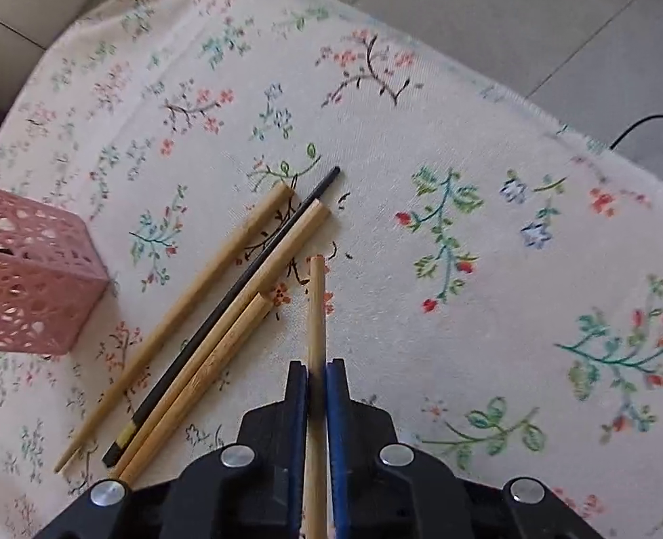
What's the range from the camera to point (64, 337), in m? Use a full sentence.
In camera coordinates, point (64, 337) has a depth of 0.218 metres.
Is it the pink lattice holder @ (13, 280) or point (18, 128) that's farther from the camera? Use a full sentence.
Out of the pink lattice holder @ (13, 280) and point (18, 128), the one further from the camera is point (18, 128).
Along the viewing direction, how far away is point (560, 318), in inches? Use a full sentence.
From where the picture was taken, point (560, 318) is about 5.0 inches away.
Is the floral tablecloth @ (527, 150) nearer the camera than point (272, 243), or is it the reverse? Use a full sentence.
Of the floral tablecloth @ (527, 150) and point (272, 243), the one in front from the camera's view is the floral tablecloth @ (527, 150).
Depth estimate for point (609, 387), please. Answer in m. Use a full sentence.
In camera coordinates, point (609, 387) has a depth of 0.116 metres.
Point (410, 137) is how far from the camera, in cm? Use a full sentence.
From where the picture was taken, point (410, 137) is about 16.3 centimetres away.
